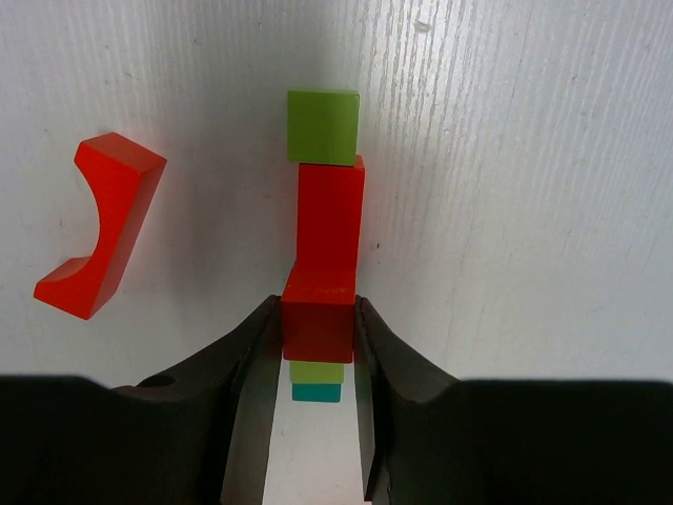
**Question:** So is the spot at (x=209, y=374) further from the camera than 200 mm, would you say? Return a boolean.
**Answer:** False

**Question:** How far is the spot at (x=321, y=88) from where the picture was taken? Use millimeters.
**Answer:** That's 161 mm.

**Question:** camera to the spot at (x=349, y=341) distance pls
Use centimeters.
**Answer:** It's roughly 14.2 cm from the lens.

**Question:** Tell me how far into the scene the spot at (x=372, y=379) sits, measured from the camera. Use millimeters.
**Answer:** 78 mm or so.

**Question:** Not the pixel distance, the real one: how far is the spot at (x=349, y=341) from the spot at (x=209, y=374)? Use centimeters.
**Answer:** Close to 7.1 cm.

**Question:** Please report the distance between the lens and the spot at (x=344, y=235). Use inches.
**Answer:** 6.3 in, roughly.

